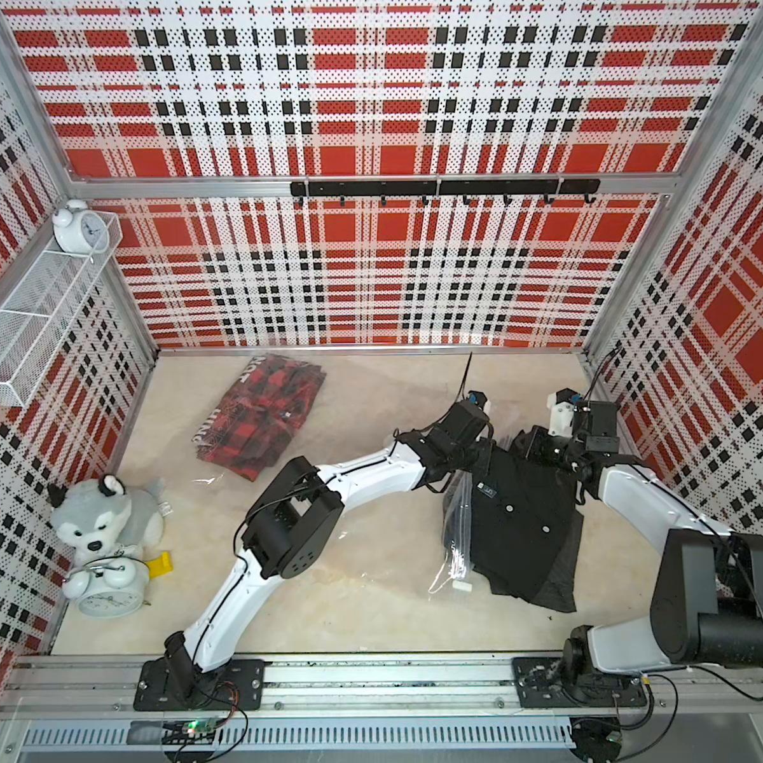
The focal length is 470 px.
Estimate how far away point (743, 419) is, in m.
0.80
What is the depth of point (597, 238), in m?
1.03
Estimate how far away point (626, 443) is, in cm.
111.0
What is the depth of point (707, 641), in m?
0.43
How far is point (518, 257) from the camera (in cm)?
108.4
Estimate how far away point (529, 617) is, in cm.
81.6
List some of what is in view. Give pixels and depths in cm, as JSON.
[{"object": "red black plaid shirt", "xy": [247, 428], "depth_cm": 103.9}, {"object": "white alarm clock on shelf", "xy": [78, 228], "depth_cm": 81.3}, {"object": "black hook rail", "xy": [550, 189], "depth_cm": 90.7}, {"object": "white wire mesh shelf", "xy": [45, 316], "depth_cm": 71.0}, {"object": "yellow small block", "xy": [163, 565], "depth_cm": 85.5}, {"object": "aluminium mounting rail", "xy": [56, 688], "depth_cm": 77.1}]
